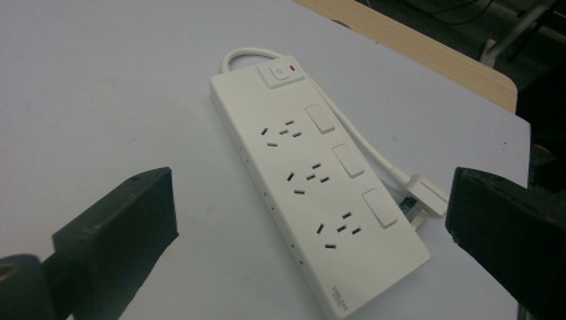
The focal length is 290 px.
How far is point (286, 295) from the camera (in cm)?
20.4
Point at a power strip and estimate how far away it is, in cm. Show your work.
Location: (314, 180)
Edges: (254, 65), (382, 291)
Apparent size = √((382 - 254)² + (291 - 65)²) = 260 px
Physical size ≈ 20.8 cm
Depth = focal length × physical size / apparent size = 290 × 20.8 / 260 = 23.2 cm
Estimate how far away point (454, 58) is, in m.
0.396
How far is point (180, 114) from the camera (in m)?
0.257
